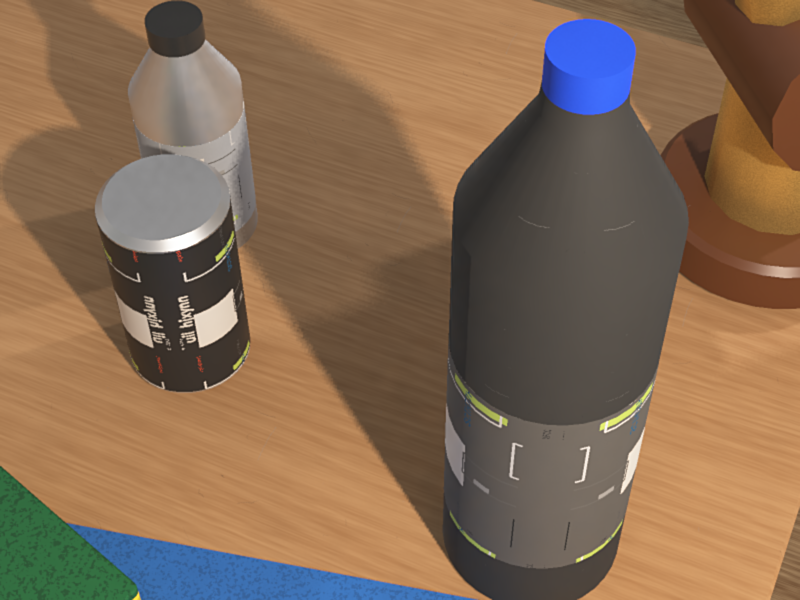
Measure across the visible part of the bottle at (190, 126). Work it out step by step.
Physical span ≈ 5.9 cm
Edge pixels: (136, 133), (245, 119)
Span in pixels = √((245 − 136)² + (133 − 119)²) = 110 px
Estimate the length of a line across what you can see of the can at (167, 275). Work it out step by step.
Physical span ≈ 6.3 cm
Edge pixels: (114, 289), (238, 258)
Span in pixels = √((238 − 114)² + (289 − 258)²) = 128 px
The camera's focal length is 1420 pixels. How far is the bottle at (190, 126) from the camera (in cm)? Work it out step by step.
Depth = focal length × physical span / span in pixels = 1420 × 5.9 / 110 = 76.2 cm
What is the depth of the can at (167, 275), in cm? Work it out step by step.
Depth = focal length × physical span / span in pixels = 1420 × 6.3 / 128 = 69.9 cm
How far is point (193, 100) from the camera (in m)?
0.75
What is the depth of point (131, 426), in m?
0.76
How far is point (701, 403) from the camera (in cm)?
76.3
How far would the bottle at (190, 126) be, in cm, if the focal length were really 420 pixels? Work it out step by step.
Depth = focal length × physical span / span in pixels = 420 × 5.9 / 110 = 22.5 cm
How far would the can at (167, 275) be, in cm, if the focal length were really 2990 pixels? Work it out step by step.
Depth = focal length × physical span / span in pixels = 2990 × 6.3 / 128 = 147.2 cm
